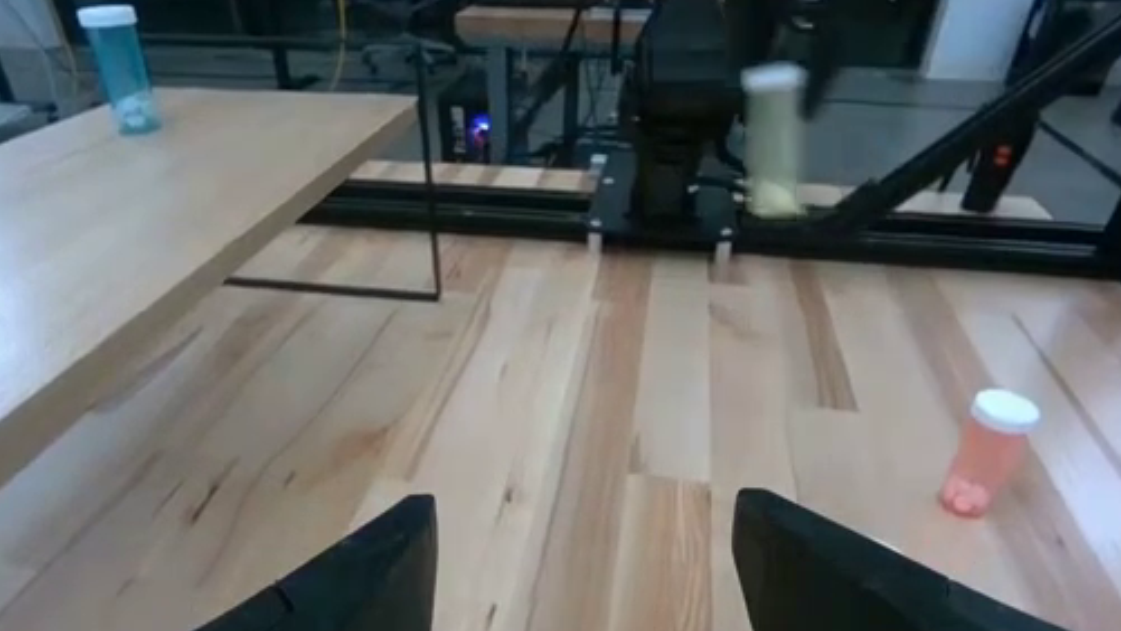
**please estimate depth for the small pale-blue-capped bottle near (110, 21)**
It's about 37.4cm away.

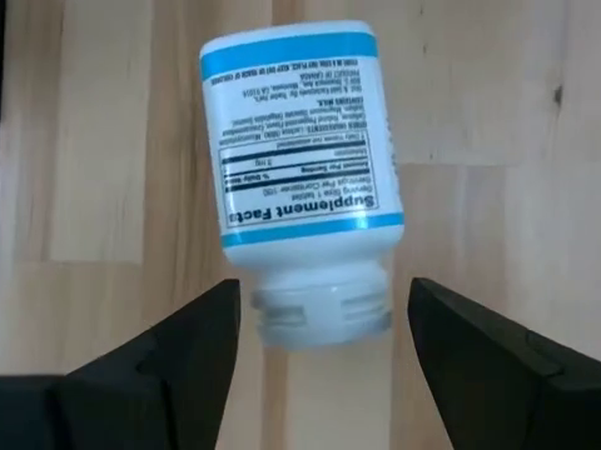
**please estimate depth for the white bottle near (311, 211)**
It's about 9.7cm away.

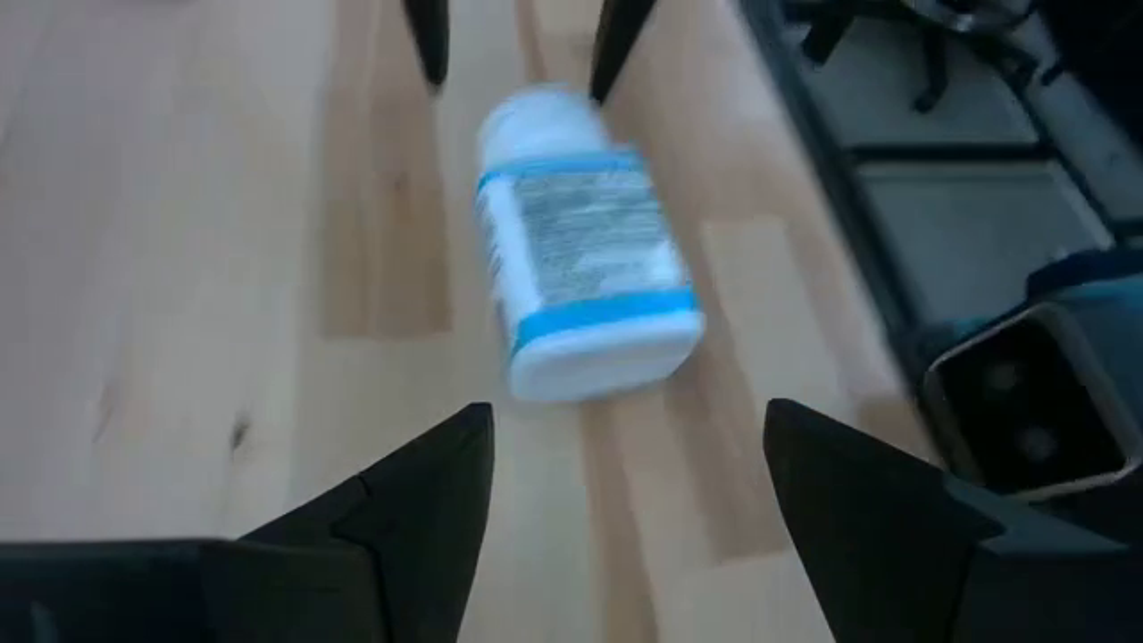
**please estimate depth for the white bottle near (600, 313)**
It's about 13.6cm away.

